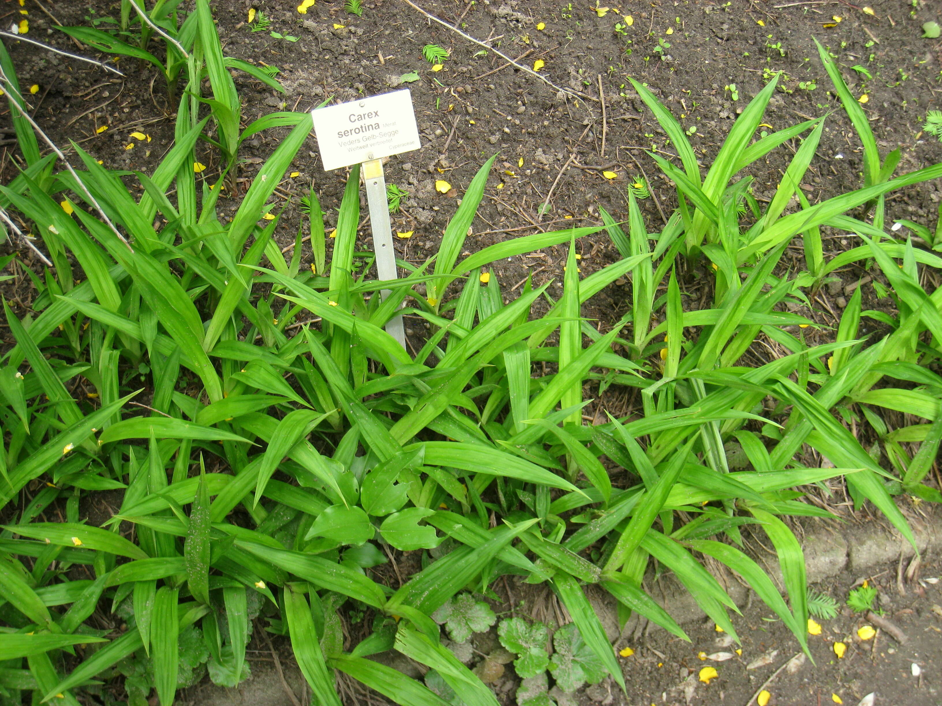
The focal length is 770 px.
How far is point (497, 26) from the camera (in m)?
0.997
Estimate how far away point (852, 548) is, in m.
0.787
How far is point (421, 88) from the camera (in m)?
0.955
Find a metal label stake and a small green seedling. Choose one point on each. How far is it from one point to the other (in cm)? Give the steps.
Metal label stake: pixel (367, 149), depth ≈ 70.1 cm
Small green seedling: pixel (464, 617), depth ≈ 66.7 cm
Offset across the image ≈ 42.6 cm
Depth offset = 70.1 - 66.7 = 3.4 cm
Distance = √(offset across the image² + depth offset²) = √(42.6² + 3.4²) = 42.7 cm
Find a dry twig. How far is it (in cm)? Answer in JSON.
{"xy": [552, 188], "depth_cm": 92.0}
